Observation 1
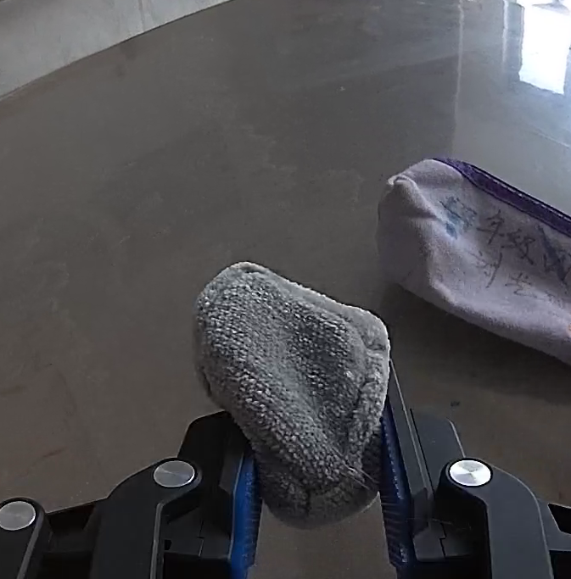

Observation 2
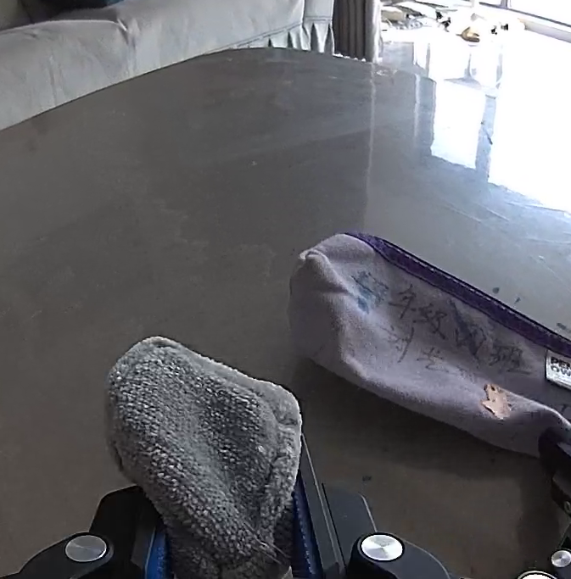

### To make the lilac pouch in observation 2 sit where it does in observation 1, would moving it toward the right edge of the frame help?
yes

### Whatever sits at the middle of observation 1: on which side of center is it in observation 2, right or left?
left

